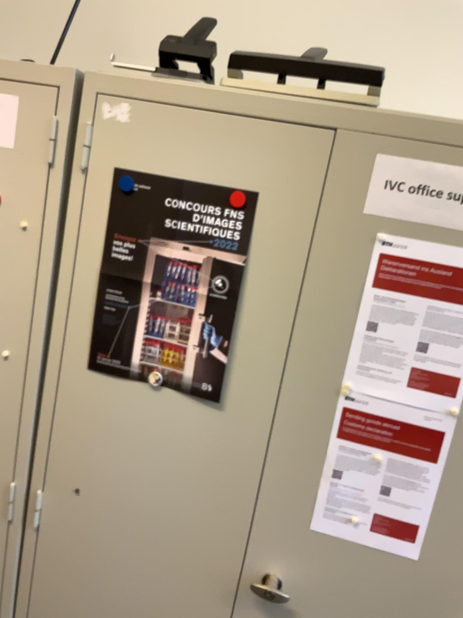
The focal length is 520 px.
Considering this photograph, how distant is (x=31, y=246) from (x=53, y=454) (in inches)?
18.0

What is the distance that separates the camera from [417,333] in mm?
945

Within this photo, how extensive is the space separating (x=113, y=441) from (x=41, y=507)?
0.82 ft

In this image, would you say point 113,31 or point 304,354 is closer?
point 304,354

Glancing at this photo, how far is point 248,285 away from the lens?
100 cm

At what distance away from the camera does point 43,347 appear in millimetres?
1124

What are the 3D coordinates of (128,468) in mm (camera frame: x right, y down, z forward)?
(-220, 355, 1113)

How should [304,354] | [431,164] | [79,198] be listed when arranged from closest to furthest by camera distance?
[431,164], [304,354], [79,198]

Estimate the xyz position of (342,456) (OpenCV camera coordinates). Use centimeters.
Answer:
(22, 30, 100)

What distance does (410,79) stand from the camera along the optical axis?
4.49ft

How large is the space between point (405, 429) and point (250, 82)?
87cm

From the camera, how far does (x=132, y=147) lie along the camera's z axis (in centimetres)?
102

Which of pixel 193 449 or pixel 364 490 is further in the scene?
pixel 193 449

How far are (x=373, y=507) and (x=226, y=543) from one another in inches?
12.4

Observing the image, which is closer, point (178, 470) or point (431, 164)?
point (431, 164)

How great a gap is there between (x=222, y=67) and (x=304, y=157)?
1.40ft

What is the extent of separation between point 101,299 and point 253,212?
36cm

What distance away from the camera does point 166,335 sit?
1049 mm

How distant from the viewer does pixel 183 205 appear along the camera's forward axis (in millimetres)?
1008

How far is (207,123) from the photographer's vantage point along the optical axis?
3.22ft

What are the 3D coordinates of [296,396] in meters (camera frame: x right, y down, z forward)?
(0.13, 0.18, 1.01)

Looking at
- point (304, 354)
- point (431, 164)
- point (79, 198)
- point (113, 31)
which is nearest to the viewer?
point (431, 164)

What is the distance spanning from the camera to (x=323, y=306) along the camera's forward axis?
38.5 inches
